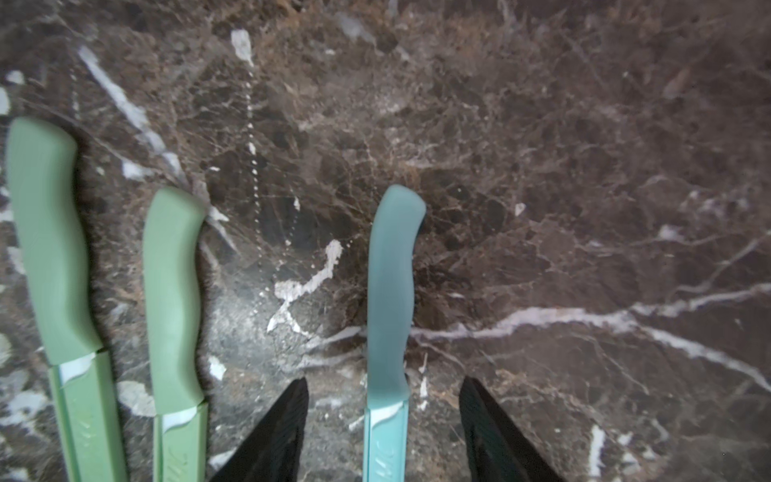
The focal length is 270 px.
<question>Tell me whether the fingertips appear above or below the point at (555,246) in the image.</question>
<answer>Below</answer>
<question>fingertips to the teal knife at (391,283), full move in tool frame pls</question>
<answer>0.3 centimeters to the right, 2.6 centimeters up, 2.7 centimeters forward</answer>
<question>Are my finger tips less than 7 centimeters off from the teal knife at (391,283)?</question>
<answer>Yep</answer>
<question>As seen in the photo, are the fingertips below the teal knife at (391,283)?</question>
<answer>Yep</answer>
